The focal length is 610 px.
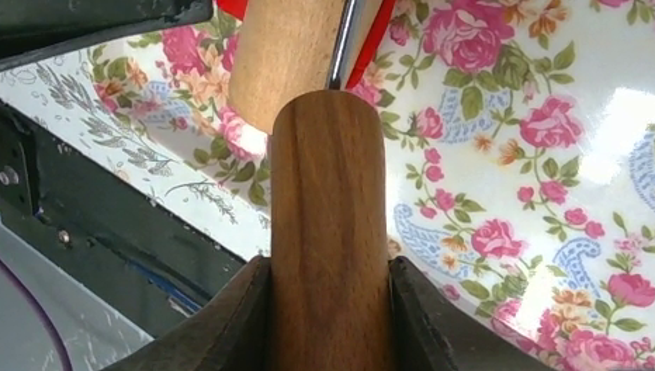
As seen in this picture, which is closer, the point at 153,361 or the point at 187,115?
the point at 153,361

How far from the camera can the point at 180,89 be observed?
295mm

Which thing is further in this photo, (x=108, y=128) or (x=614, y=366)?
(x=108, y=128)

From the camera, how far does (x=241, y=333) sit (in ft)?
0.322

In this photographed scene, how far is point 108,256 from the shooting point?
1.324ft

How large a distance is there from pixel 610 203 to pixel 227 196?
186 millimetres

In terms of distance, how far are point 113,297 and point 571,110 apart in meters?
0.344

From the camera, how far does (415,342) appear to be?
0.320 ft

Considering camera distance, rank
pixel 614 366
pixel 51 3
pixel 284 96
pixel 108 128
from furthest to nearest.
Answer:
pixel 108 128, pixel 614 366, pixel 284 96, pixel 51 3

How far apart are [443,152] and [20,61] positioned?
0.474 feet

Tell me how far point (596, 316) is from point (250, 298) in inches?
6.41

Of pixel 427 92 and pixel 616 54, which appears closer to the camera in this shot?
pixel 616 54

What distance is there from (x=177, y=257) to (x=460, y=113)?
0.215 m

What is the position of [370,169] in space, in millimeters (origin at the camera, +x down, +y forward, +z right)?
(-4, 142, 10)

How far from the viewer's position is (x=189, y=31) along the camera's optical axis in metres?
0.274

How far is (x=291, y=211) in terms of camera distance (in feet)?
0.435

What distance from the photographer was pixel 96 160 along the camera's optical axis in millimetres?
368

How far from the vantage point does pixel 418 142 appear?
0.233 metres

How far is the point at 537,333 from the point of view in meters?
0.243

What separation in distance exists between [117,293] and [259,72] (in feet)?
0.916

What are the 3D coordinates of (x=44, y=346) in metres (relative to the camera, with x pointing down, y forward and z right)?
(0.147, 0.553, -0.258)

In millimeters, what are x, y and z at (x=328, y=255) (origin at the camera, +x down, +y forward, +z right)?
(14, 123, 0)

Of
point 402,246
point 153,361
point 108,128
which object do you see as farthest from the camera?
point 108,128
